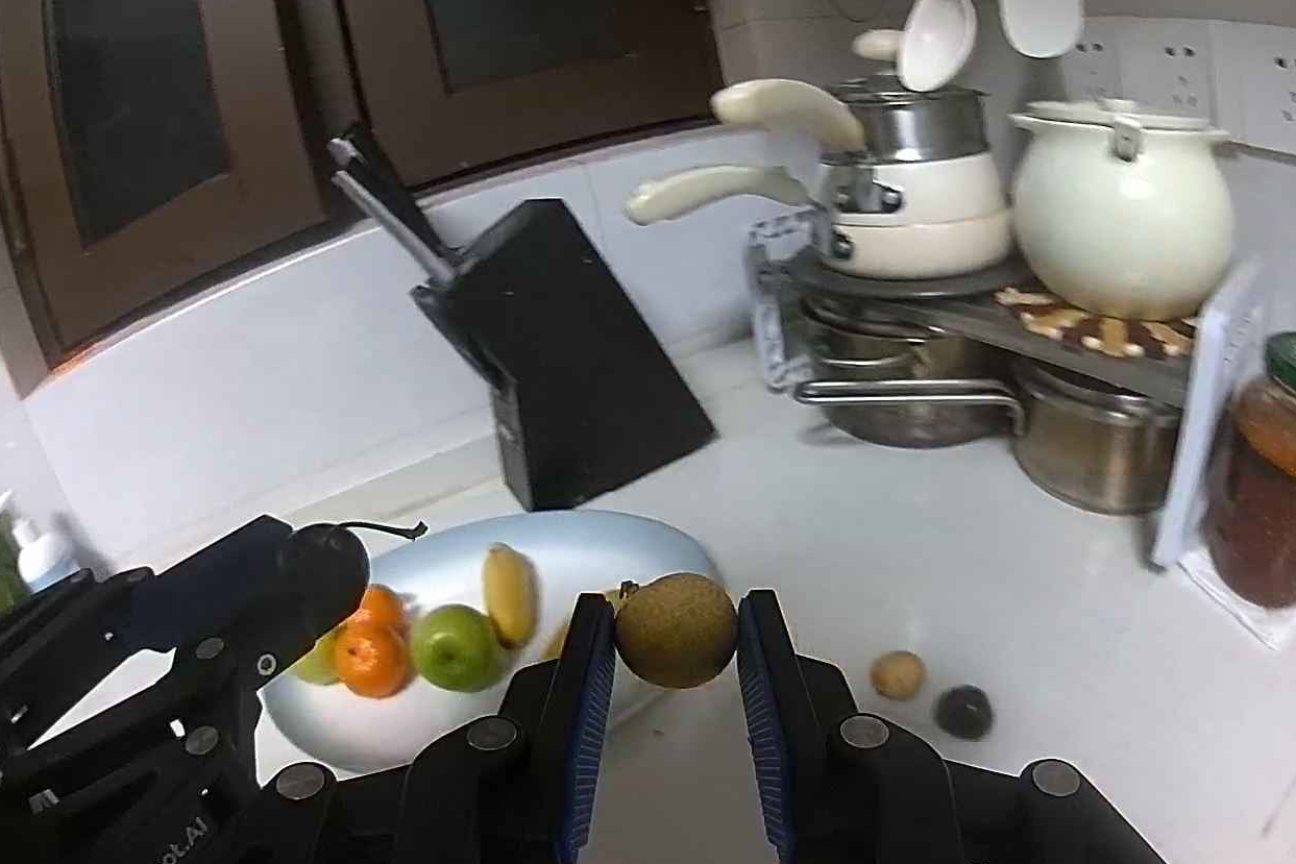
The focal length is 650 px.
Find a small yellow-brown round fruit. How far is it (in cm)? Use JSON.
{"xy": [678, 625], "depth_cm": 11.0}
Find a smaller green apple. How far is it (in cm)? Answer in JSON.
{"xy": [453, 639], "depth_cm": 32.9}
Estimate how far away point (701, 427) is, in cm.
54.0
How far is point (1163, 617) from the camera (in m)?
0.280
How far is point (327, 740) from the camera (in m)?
0.314
